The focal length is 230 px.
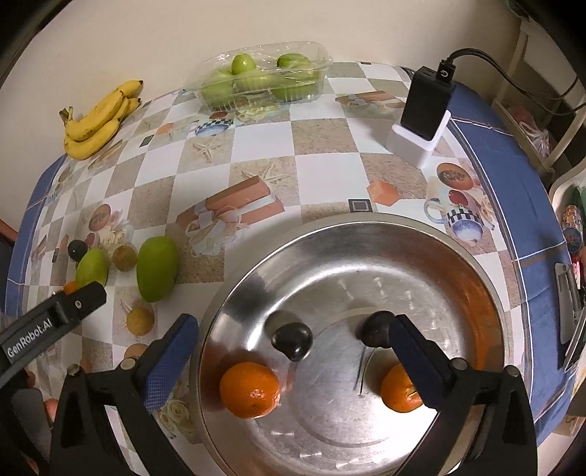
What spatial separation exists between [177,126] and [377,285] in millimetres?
318

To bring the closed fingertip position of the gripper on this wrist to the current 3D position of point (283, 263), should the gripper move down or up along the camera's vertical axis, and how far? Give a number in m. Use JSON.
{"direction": "up", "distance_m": 0.029}

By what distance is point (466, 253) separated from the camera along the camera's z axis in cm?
12.9

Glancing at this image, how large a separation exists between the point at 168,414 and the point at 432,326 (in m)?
0.23

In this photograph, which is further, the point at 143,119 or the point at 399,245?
the point at 143,119

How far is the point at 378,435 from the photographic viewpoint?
118 millimetres

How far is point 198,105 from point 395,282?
353 mm

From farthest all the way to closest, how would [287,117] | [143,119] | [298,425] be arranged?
[143,119], [287,117], [298,425]

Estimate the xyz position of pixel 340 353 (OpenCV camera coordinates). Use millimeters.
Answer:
(34, 72, 145)

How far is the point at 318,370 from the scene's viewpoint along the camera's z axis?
142mm

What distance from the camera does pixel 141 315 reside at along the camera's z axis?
0.15 m

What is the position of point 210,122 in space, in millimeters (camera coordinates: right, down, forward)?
(-107, -169, 244)

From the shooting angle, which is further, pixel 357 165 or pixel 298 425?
pixel 357 165

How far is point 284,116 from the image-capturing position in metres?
0.23

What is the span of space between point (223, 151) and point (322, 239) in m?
0.16

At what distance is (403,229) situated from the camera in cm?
14.2

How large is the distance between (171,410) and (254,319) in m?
0.12

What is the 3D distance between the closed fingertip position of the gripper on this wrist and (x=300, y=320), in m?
0.03

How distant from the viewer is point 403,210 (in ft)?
0.59

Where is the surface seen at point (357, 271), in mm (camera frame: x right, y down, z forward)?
(49, 14, 161)

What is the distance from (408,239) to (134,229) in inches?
10.15

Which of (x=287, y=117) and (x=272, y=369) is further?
(x=287, y=117)

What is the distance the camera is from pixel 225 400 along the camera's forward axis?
115mm

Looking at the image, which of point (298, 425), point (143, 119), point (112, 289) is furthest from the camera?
point (143, 119)

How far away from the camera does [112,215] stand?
210mm

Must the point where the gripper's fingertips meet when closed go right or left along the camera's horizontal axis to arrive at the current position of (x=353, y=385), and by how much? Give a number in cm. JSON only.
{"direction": "right", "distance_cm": 4.3}

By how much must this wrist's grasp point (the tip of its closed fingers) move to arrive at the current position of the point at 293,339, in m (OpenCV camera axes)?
(0.000, 0.019, 0.006)
